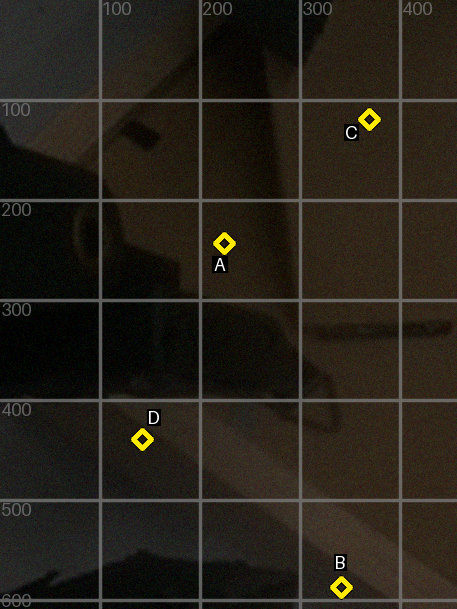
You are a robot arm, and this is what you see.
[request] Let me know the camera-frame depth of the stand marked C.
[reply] 159 millimeters
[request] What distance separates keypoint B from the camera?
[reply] 139 millimeters
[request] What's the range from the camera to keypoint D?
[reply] 137 millimeters
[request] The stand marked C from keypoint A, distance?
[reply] 35 millimeters
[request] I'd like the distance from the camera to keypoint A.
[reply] 160 millimeters
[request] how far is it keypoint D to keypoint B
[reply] 42 millimeters
